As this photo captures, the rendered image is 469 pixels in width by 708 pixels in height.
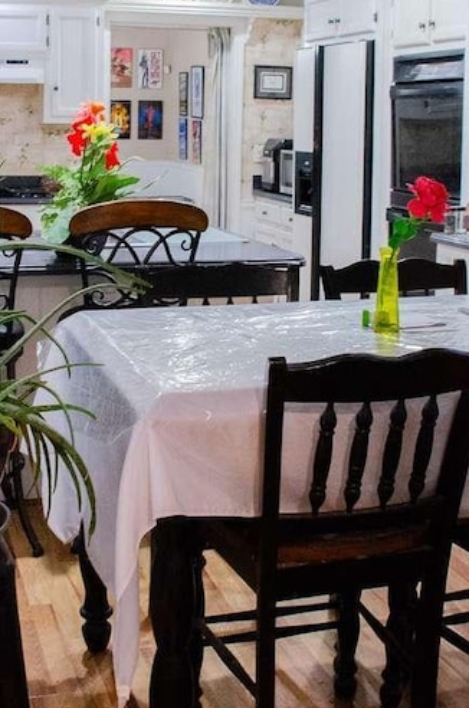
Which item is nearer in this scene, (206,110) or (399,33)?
(399,33)

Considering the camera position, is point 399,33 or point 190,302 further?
point 399,33

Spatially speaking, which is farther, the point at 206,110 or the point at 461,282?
the point at 206,110

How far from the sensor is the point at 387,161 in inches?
229

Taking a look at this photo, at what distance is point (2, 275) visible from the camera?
3.48 m

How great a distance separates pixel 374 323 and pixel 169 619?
0.95 m

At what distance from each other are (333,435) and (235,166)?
5.70 meters

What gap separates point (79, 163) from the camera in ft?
12.3

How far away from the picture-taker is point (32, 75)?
22.5 feet

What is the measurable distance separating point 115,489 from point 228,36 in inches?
232

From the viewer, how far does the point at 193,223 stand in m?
3.41

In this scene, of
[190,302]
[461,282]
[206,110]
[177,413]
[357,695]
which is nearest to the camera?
[177,413]

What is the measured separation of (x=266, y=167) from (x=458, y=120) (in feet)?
7.08

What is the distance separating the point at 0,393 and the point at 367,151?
14.6 feet

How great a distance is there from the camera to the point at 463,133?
5.29m

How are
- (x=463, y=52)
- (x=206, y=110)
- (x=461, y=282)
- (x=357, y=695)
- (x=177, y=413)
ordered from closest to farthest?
(x=177, y=413), (x=357, y=695), (x=461, y=282), (x=463, y=52), (x=206, y=110)

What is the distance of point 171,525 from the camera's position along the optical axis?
2.16m

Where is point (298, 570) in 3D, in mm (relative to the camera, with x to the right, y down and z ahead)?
(123, 417, 2179)

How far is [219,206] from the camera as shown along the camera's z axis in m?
8.07

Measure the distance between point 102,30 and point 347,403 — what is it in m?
5.34

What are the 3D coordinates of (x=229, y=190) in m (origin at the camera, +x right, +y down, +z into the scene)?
(-0.04, -1.16, 7.78)

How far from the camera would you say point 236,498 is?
7.15 ft

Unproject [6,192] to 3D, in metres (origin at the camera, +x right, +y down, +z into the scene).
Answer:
(-1.50, -1.06, 7.10)
